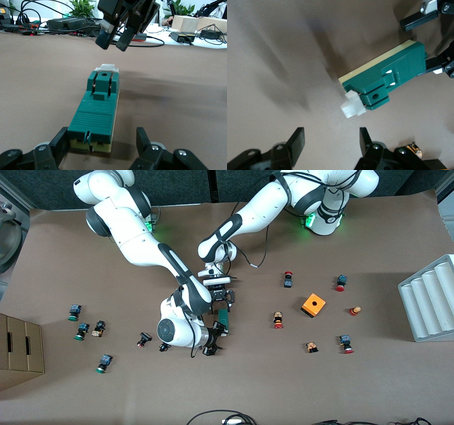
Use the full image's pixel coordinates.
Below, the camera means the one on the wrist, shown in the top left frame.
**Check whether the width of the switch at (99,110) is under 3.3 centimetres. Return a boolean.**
false

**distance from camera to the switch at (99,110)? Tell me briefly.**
From where the picture was taken, the switch at (99,110) is about 15.9 centimetres away.

